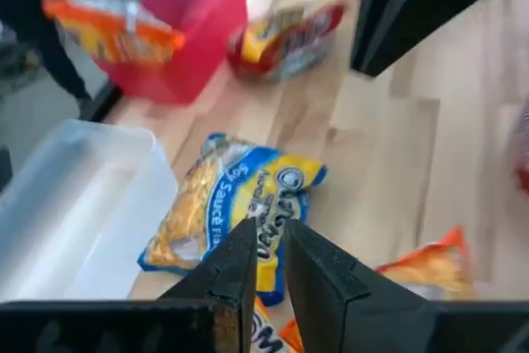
Operator: Do the fingers need to come up or go down in the wrist cam's view to aim at the red-yellow Maruchan packet at (x=268, y=335)?
1) down 2) up
Robot: 1
Operator: how far forward along the tool axis is the red-yellow Maruchan packet at (x=268, y=335) relative to the finger tips
1) 8 cm 2) 4 cm
Robot: 2
